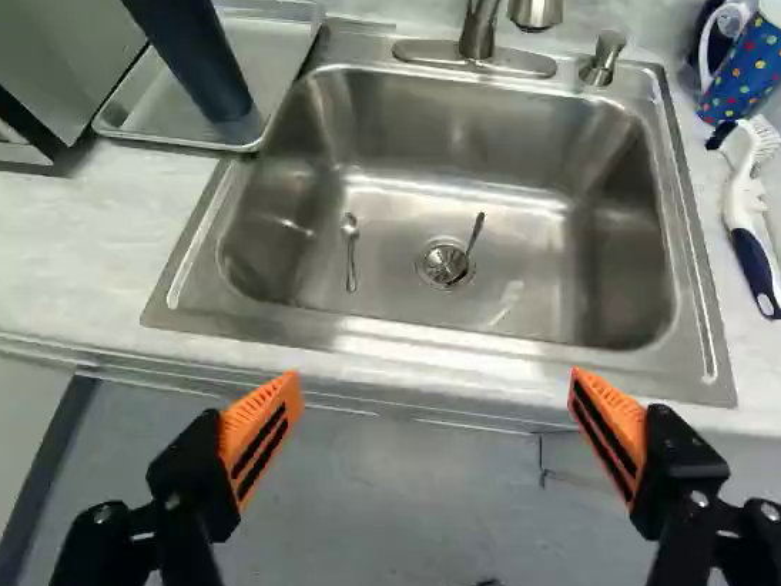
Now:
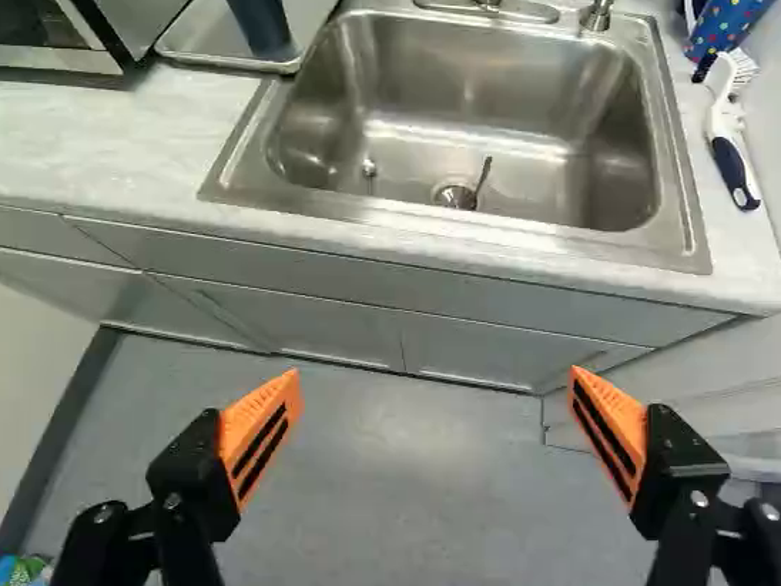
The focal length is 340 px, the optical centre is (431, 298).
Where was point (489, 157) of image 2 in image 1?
[481, 213]
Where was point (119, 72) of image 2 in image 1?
[47, 162]
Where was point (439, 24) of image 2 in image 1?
[423, 80]
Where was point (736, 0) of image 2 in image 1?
[761, 64]
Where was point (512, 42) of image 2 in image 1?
[504, 98]
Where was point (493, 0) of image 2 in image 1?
[483, 54]
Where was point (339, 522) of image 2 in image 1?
[332, 582]
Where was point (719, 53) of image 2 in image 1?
[738, 120]
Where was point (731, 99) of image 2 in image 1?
[752, 174]
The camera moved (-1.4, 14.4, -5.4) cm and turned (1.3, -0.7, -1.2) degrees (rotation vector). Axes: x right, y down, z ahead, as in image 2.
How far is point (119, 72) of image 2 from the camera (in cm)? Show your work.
In image 1: (47, 162)
Lens distortion: too large to triangulate
Estimated depth ≈ 43.5 cm
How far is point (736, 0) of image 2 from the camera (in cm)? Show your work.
In image 1: (761, 64)
Lens distortion: too large to triangulate
Estimated depth ≈ 43.2 cm
